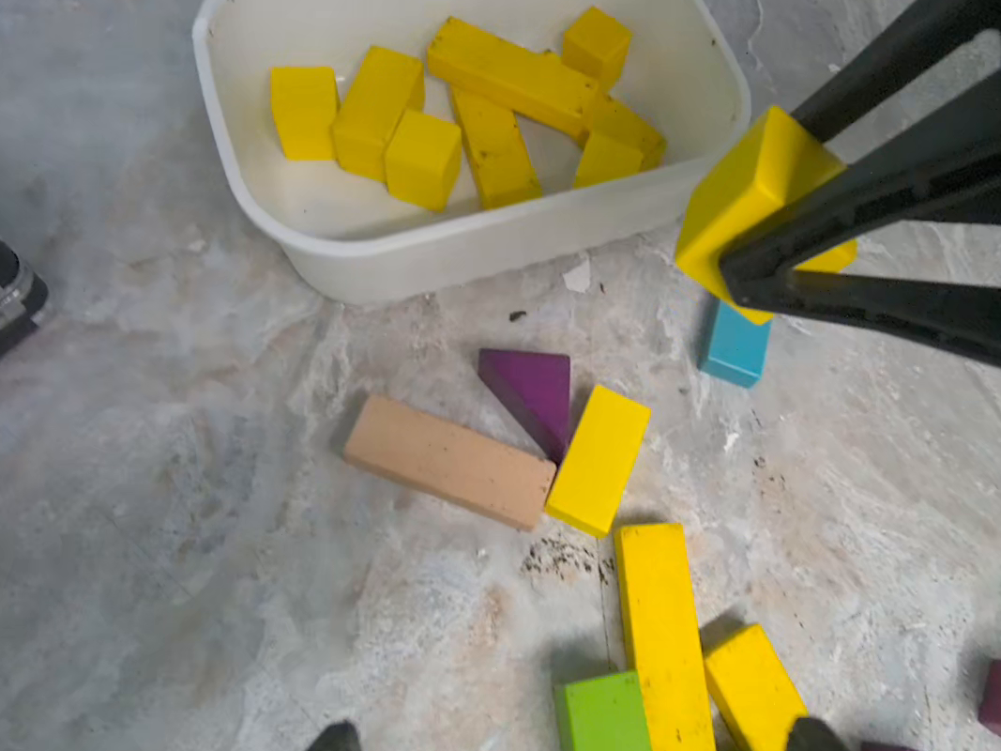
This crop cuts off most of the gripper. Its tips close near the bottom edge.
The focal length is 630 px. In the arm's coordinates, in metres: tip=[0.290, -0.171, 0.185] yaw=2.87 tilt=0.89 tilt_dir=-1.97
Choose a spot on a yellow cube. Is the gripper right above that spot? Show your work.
Yellow cube: at (388, 83)
Spot straight below the gripper: (509, 703)
Offset right in the picture ≈ -0.073 m
Offset up in the picture ≈ 0.270 m
Picture right, in the arm's axes = (cos(yaw), sin(yaw)) = (cos(2.87), sin(2.87)) = (-0.963, 0.268)
Picture up, in the arm's axes = (-sin(yaw), cos(yaw)) = (-0.268, -0.963)
Move = offset right × picture right + offset up × picture up = -0.073 × (-0.963, 0.268) + 0.270 × (-0.268, -0.963) = (-0.002, -0.280) m
New position = tip + move = (0.290, -0.171) + (-0.002, -0.280) = (0.288, -0.451) m
Length of the move = √((-0.002)² + (-0.280)²) = 0.280 m
Lined up (within 0.02 m)? 0.280 ≥ 0.02, so no
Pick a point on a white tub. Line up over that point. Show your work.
White tub: at (300, 8)
Spot straight below the gripper: (509, 703)
Offset right in the picture ≈ -0.117 m
Offset up in the picture ≈ 0.294 m
Picture right, in the arm's axes = (cos(yaw), sin(yaw)) = (cos(2.87), sin(2.87)) = (-0.963, 0.268)
Picture up, in the arm's axes = (-sin(yaw), cos(yaw)) = (-0.268, -0.963)
Move = offset right × picture right + offset up × picture up = -0.117 × (-0.963, 0.268) + 0.294 × (-0.268, -0.963) = (0.034, -0.314) m
New position = tip + move = (0.290, -0.171) + (0.034, -0.314) = (0.324, -0.485) m
Length of the move = √(0.034² + (-0.314)²) = 0.316 m
Lined up before the move (within 0.02 m)? 0.316 ≥ 0.02, so no
